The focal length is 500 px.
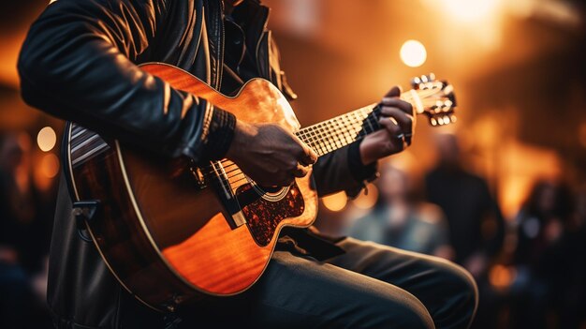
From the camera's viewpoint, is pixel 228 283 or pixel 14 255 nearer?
pixel 228 283

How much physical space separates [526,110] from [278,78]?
1040 centimetres

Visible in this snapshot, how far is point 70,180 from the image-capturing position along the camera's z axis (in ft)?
4.13

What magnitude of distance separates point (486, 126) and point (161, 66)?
10266mm

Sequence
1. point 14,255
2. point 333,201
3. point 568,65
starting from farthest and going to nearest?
1. point 568,65
2. point 333,201
3. point 14,255

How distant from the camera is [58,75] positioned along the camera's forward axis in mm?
1104

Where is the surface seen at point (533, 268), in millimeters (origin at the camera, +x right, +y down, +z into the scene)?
(2646, 1145, 5469)

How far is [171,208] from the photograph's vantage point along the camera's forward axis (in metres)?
1.22

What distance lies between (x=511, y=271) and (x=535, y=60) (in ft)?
21.4

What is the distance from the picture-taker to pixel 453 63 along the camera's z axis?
10039 mm

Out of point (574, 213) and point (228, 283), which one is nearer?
point (228, 283)

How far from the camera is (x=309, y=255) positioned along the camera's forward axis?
1667mm

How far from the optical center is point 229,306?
52.8 inches

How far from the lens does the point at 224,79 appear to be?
1.71 meters

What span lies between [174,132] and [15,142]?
10.4 feet

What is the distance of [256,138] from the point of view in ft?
4.38

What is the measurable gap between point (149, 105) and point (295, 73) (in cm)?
708

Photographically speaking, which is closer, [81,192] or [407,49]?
[81,192]

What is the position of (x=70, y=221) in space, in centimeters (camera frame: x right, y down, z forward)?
(-64, 16, 142)

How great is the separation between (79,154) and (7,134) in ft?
10.7

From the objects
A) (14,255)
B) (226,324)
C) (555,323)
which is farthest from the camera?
(555,323)

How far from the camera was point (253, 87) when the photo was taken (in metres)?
1.61

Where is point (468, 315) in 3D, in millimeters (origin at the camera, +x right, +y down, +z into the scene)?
(630, 541, 1781)
